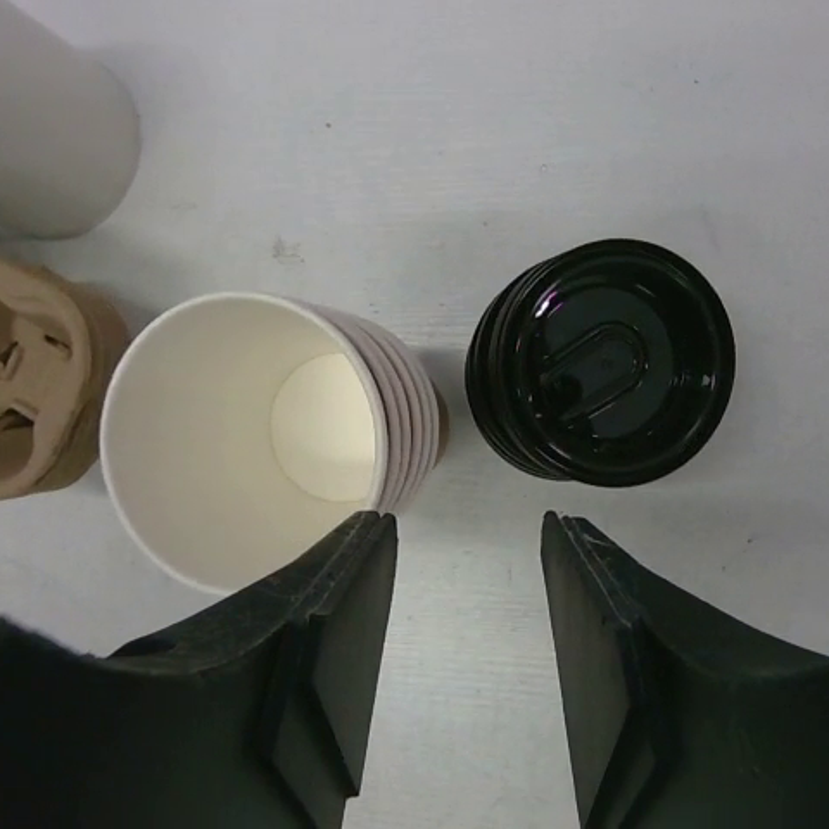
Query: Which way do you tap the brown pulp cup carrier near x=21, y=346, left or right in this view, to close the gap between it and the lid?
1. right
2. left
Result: 1
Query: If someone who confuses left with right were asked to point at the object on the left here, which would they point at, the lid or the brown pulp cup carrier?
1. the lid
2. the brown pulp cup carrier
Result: 1
